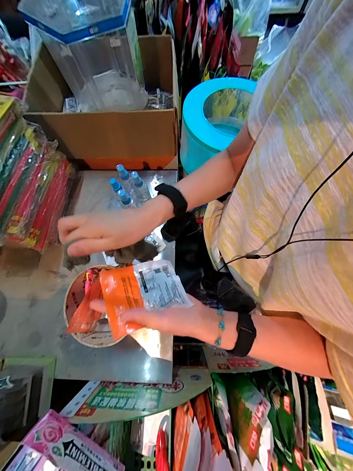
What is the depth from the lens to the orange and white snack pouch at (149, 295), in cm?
26.2
